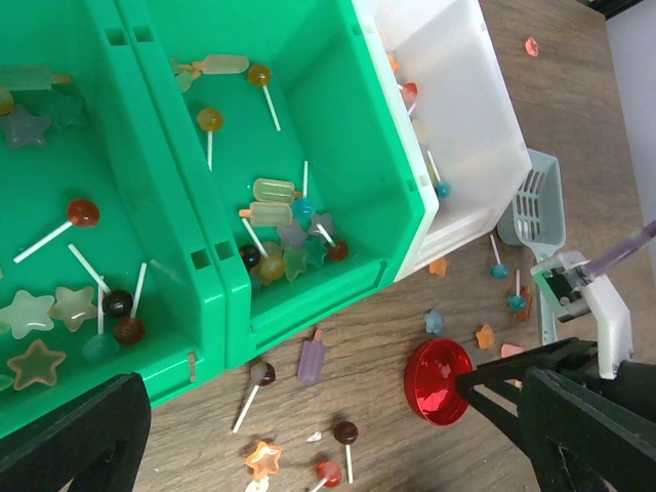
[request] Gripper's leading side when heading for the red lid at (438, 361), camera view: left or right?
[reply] Right
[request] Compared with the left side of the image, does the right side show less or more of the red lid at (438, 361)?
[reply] More
